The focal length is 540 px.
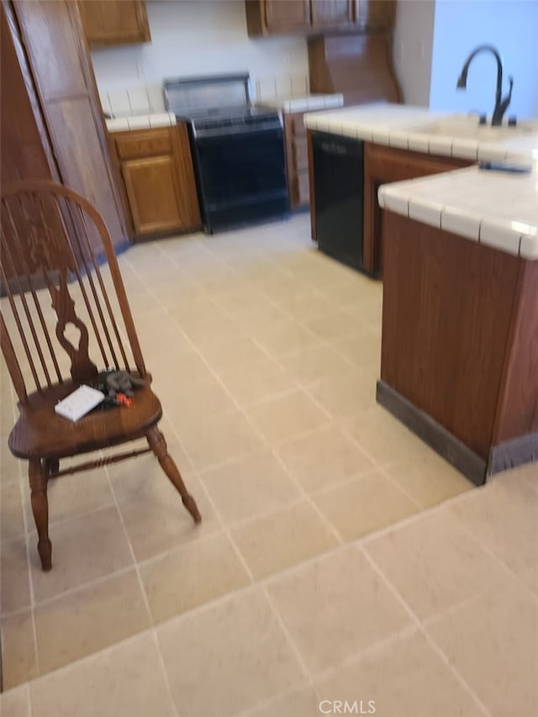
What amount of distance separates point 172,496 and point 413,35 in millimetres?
4193

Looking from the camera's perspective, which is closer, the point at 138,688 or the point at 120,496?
the point at 138,688

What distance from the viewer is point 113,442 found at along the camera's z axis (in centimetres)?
147

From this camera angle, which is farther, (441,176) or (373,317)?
(373,317)

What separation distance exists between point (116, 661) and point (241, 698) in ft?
1.04

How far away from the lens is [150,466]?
6.43 ft

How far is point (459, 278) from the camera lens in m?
1.59

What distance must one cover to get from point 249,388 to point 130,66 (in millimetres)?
3072

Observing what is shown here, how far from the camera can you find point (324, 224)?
3482 millimetres

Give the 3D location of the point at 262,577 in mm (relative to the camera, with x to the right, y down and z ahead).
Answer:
(-17, 605, 1492)

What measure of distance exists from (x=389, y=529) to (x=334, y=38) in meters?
4.19

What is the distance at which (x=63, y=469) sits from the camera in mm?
1798

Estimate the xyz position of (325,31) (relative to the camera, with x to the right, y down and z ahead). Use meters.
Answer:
(0.45, -2.61, 4.30)

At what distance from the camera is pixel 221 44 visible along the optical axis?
14.0 ft

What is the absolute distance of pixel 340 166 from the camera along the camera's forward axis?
3.09 m

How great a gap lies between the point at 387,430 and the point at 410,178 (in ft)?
4.26

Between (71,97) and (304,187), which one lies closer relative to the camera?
(71,97)

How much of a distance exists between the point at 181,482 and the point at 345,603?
1.87 feet

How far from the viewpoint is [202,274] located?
3.55 meters

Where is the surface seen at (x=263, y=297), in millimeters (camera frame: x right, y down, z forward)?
(-32, -354, 3150)

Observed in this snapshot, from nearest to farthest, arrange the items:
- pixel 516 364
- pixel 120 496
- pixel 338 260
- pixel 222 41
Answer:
pixel 516 364 < pixel 120 496 < pixel 338 260 < pixel 222 41

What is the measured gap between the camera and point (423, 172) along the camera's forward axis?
251cm

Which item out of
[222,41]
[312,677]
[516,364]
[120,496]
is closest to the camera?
[312,677]
